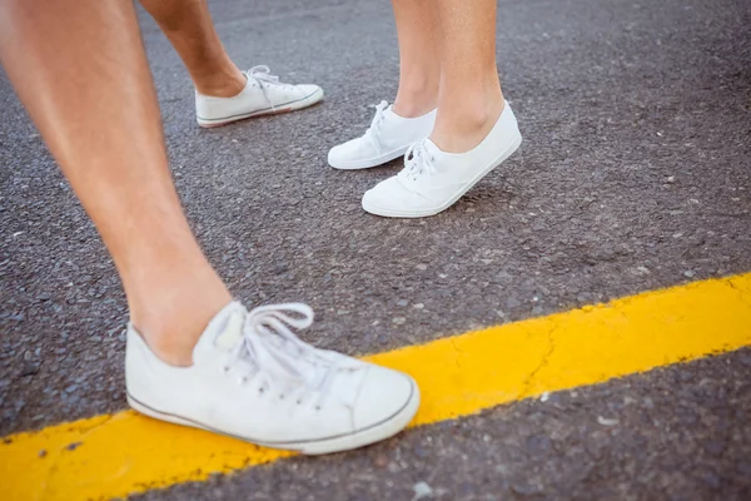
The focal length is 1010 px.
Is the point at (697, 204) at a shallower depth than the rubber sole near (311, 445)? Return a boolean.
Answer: false
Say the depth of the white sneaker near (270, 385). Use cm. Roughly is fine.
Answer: 92 cm
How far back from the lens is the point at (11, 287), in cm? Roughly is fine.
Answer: 121 cm
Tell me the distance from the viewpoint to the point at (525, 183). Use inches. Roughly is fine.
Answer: 53 in
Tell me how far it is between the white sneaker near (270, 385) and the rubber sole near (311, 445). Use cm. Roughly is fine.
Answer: 7 cm
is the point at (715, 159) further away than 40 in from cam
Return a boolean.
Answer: true
